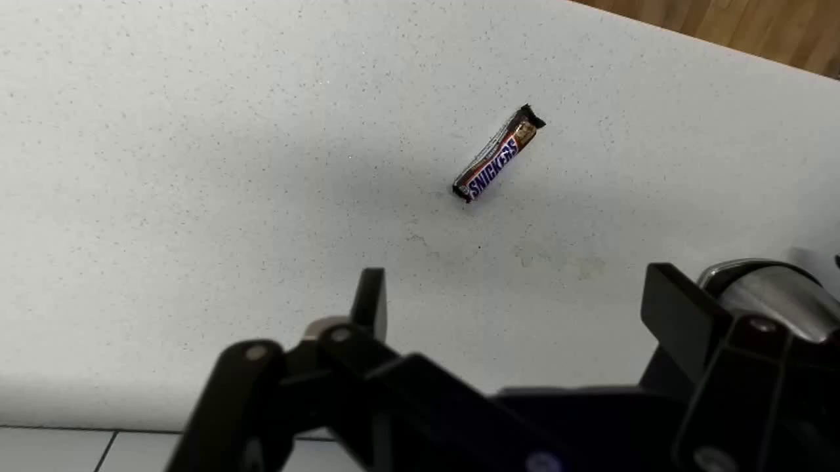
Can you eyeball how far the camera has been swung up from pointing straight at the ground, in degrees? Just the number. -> 27
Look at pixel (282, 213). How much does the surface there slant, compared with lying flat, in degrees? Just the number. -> 0
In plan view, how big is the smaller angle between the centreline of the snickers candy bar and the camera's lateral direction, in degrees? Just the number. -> 46
